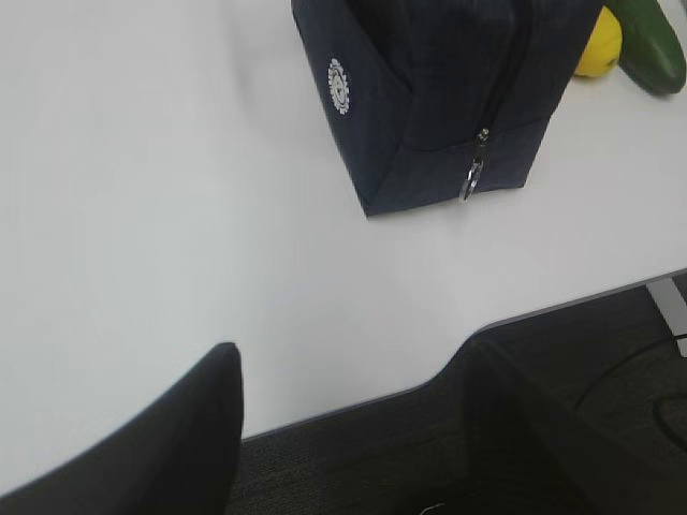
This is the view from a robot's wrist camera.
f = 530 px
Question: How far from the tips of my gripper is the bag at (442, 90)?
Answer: about 0.171 m

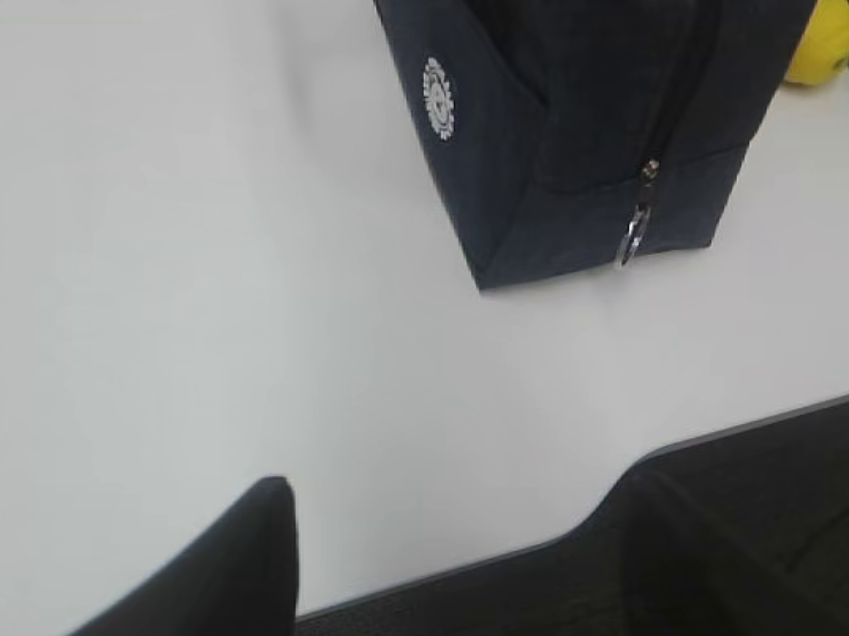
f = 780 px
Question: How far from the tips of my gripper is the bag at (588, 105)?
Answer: about 0.172 m

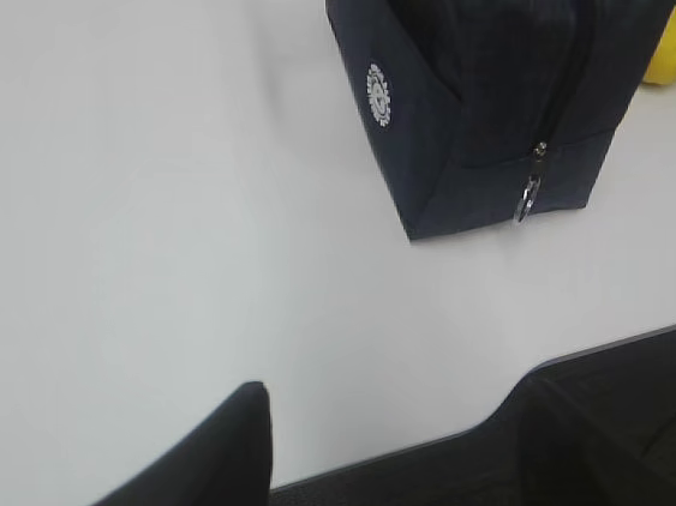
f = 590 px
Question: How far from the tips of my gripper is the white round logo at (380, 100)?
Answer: about 0.247 m

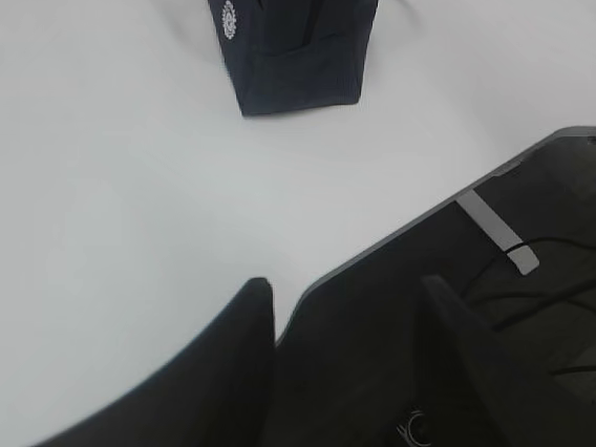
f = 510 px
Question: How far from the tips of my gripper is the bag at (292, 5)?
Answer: about 0.329 m

